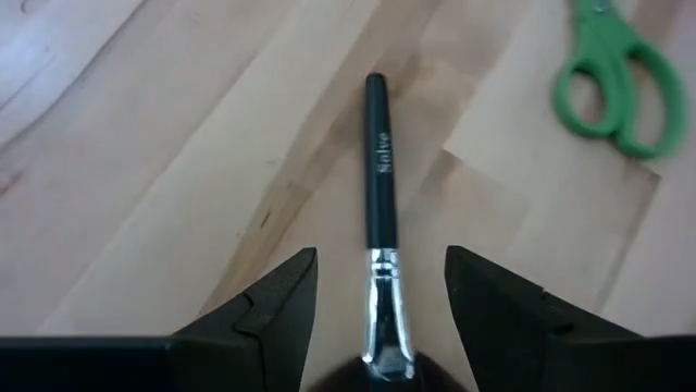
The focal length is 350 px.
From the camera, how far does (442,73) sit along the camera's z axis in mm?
155

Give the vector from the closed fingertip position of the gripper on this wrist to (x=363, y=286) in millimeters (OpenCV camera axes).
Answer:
(-5, 14, 25)

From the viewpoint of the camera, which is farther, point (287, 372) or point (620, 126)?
point (620, 126)

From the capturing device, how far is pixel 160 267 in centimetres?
13.2

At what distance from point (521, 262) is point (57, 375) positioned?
14.4cm

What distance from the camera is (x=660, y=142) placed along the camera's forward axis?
155 mm

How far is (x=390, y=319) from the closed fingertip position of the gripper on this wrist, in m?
0.029

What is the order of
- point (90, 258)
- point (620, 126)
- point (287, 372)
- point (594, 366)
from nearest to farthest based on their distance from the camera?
point (594, 366)
point (287, 372)
point (90, 258)
point (620, 126)

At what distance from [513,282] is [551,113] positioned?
107 mm

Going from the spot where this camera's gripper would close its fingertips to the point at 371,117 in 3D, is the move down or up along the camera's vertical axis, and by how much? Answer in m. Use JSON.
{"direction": "up", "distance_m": 0.053}

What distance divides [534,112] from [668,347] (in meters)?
0.135

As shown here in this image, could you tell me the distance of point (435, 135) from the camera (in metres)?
0.149

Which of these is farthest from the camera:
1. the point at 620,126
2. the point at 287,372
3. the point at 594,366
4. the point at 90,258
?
the point at 620,126

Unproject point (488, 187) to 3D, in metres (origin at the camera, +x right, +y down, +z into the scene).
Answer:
(0.057, -0.005, 0.146)

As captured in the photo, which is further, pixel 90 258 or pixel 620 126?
pixel 620 126

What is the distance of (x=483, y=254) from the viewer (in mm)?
140

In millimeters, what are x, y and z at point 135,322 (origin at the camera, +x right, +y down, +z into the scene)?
(-79, 45, 127)

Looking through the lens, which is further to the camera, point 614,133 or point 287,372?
point 614,133

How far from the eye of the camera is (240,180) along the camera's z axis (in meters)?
0.140

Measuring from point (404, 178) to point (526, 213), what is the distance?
0.053 meters

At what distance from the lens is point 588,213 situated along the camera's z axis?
5.76 inches

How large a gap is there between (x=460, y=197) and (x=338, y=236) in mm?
52

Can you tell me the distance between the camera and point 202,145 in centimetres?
14.2

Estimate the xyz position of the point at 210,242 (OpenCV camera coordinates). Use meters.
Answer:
(-0.054, 0.016, 0.135)

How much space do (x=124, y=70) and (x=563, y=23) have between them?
0.198 metres

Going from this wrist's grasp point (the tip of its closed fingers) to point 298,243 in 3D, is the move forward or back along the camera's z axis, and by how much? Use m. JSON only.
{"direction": "forward", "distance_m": 0.027}

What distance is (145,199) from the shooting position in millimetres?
136
